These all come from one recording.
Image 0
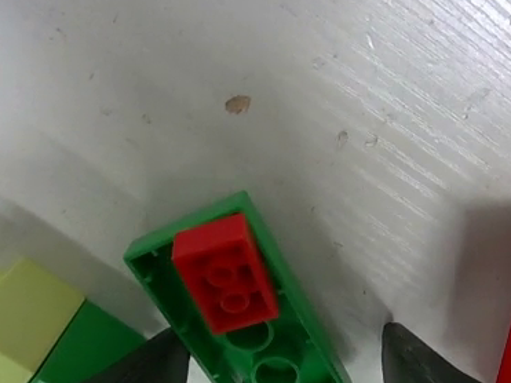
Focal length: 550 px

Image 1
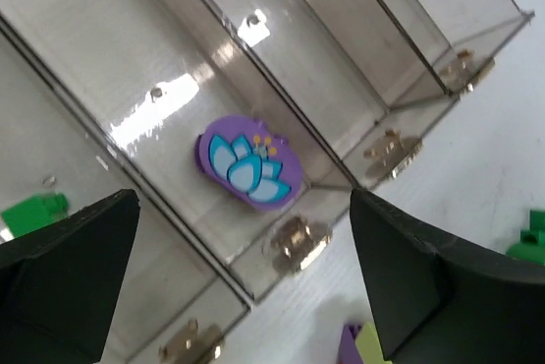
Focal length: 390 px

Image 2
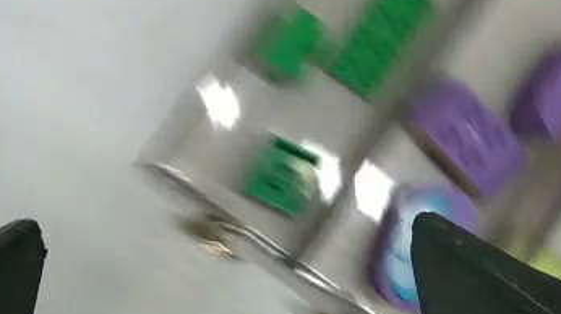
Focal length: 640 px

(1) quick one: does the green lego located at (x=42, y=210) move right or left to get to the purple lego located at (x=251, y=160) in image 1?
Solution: right
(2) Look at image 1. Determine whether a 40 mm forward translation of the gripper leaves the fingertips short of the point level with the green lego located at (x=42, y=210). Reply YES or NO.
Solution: NO
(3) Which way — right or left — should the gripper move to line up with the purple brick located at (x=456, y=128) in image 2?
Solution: right
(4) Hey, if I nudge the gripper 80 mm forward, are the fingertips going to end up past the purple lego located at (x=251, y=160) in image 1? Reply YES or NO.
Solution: YES
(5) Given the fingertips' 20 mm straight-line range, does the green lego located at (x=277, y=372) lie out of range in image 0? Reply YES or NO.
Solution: NO
